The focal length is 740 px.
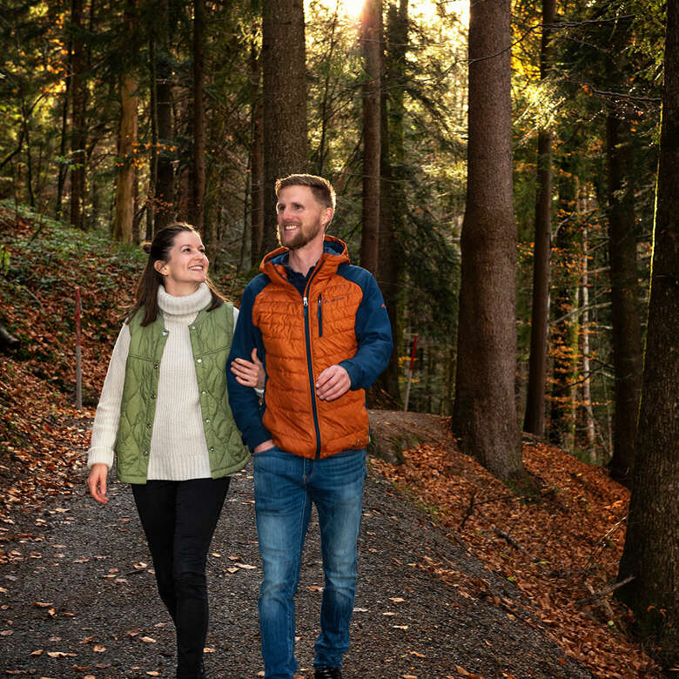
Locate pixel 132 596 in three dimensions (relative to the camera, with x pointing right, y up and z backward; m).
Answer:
(-1.52, -1.90, -5.45)

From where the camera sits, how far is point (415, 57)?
18688mm

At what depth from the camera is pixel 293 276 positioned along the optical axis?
370 cm

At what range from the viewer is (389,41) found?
60.9 ft

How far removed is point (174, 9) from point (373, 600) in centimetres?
1599

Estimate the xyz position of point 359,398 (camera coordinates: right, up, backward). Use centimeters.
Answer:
(10, -29, -366)

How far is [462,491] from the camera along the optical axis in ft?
33.2

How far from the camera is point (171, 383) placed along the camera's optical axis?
12.0 ft

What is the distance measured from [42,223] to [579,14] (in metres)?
12.7

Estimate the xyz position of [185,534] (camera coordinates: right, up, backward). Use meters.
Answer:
(-0.72, -0.91, -3.47)

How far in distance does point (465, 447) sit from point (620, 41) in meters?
7.79

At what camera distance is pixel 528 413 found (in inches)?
693

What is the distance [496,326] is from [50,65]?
1724 cm

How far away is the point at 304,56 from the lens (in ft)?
28.5

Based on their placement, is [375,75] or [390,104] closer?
[375,75]

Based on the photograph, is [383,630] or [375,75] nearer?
[383,630]

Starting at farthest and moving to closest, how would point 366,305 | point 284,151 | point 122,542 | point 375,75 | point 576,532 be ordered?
point 375,75 → point 576,532 → point 284,151 → point 122,542 → point 366,305

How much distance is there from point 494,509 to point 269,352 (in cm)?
722

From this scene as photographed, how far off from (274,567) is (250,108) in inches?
769

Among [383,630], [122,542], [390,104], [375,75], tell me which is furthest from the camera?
[390,104]

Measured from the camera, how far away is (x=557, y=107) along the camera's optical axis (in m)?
11.4

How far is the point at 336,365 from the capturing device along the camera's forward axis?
3365 millimetres
